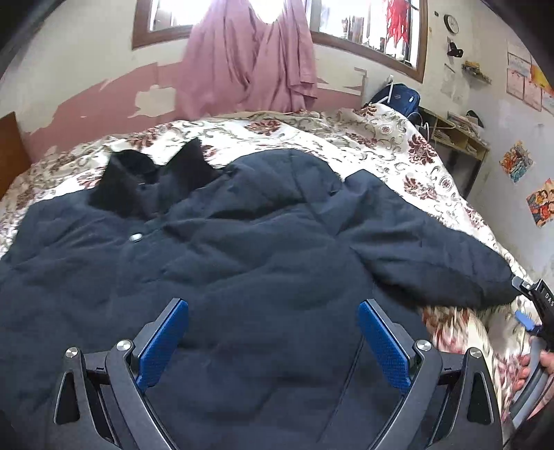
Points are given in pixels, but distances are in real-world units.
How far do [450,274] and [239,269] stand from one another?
9.52 inches

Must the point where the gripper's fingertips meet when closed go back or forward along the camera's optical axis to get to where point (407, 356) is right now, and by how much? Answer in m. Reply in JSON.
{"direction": "back", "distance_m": 0.069}

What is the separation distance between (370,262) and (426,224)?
0.14 metres

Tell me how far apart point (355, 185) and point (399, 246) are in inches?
4.07

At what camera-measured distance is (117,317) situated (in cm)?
16.4

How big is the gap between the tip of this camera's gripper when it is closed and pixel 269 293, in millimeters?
46

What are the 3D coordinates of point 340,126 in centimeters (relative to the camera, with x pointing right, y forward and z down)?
(31.9, 87.4, -54.7)

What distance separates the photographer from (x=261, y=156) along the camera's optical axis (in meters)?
0.29

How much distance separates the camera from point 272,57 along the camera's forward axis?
699 mm

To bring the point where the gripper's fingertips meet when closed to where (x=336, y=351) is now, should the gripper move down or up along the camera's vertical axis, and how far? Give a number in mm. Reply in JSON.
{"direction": "down", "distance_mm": 44}

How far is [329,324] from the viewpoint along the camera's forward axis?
14.8cm

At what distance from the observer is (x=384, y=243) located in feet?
0.64

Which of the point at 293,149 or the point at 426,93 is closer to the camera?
the point at 293,149

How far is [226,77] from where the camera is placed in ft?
2.40

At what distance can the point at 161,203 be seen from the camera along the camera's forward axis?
288 mm

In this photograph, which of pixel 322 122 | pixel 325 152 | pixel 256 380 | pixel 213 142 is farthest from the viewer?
pixel 322 122

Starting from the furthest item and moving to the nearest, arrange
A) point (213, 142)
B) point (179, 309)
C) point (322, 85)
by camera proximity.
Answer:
point (322, 85) > point (213, 142) > point (179, 309)

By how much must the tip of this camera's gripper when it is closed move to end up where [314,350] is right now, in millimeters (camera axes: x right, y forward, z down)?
(30, 6, 43)

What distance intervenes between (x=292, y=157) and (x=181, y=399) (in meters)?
0.29

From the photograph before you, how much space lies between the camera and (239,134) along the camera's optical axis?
25.84 inches

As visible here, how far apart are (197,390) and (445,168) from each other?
954mm

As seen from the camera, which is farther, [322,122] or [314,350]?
[322,122]

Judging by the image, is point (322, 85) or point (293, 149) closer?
point (293, 149)

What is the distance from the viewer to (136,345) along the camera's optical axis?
0.217 feet

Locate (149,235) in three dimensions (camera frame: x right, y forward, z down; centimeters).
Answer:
(-16.8, 25.4, -0.8)

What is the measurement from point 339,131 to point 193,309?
905 millimetres

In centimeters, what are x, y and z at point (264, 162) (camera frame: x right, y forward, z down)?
(-1.2, 27.5, -10.6)
